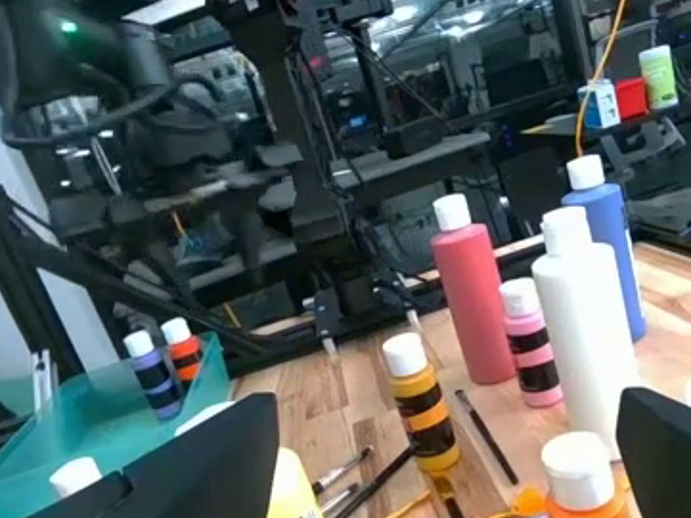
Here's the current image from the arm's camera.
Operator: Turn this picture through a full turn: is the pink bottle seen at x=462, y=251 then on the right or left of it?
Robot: right
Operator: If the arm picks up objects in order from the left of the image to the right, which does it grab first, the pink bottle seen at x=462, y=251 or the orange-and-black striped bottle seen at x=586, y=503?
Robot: the pink bottle
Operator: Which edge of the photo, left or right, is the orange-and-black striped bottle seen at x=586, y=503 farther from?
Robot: left
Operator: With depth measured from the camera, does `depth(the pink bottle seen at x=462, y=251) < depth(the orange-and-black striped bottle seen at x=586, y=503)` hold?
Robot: no
